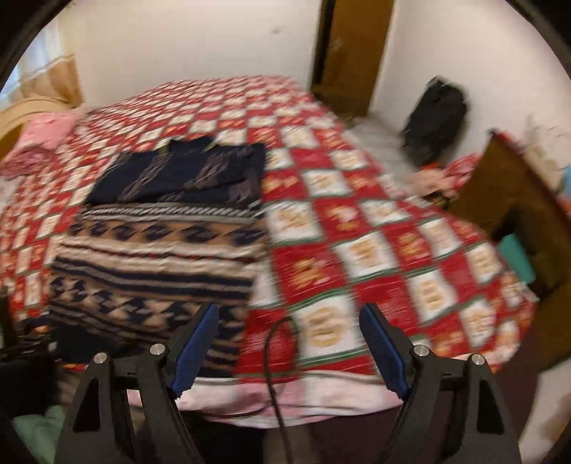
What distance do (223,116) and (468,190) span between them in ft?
4.201

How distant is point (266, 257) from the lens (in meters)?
0.332

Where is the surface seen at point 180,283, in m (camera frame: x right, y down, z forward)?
(-0.157, 0.054, 0.290)

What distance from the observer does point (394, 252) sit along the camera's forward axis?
1.113 feet

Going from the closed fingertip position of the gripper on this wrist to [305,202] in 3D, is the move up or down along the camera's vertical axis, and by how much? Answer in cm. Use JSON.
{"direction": "up", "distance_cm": 11.9}

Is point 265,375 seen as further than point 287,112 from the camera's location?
No

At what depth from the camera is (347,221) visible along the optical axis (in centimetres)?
38.9

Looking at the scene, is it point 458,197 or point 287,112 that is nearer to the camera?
point 287,112

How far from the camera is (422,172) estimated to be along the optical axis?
1.437 metres

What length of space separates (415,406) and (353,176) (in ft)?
1.622

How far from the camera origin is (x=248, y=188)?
1.319 ft

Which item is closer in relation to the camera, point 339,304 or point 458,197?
point 339,304

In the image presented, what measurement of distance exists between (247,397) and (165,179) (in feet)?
1.380

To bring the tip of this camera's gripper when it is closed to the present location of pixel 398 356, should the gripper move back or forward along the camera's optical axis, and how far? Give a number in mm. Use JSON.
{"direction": "back", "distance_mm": 56}

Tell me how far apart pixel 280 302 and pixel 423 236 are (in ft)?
0.982

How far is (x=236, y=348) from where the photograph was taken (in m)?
0.262

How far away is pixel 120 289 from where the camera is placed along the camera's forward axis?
27.2 cm

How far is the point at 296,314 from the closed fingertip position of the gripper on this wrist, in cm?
16.5

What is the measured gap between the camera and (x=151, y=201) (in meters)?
0.368

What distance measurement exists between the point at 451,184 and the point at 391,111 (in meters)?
1.514

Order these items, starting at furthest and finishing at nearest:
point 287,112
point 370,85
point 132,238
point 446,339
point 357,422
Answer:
1. point 370,85
2. point 287,112
3. point 132,238
4. point 446,339
5. point 357,422

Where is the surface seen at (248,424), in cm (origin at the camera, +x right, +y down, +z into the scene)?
(-4.6, 20.8, 19.1)

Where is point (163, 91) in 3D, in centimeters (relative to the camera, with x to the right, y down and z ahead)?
(-83.3, -104.0, 102.2)

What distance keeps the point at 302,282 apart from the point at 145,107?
120.4 cm

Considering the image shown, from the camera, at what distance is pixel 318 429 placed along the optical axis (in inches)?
7.45

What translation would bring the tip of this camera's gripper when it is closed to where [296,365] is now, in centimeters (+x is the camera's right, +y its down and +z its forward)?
(0.9, 11.0, 11.1)

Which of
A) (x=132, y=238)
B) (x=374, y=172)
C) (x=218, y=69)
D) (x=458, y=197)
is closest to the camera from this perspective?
(x=132, y=238)
